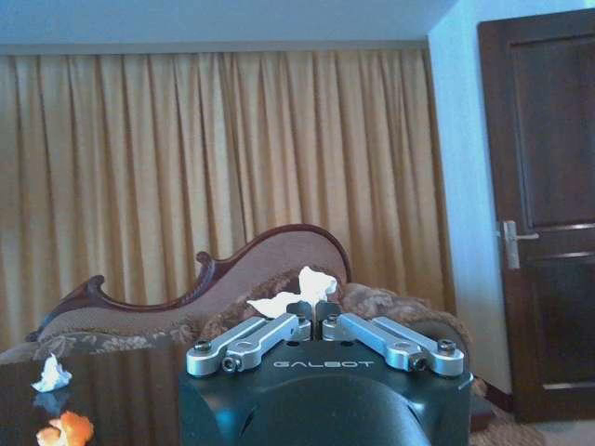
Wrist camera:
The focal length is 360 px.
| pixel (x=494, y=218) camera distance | 1.859 m |
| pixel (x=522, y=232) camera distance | 1.789 m |
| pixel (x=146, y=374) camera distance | 0.627 m |
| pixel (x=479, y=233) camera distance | 2.007 m |
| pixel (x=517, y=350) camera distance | 1.794 m |
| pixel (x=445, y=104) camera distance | 2.244 m |
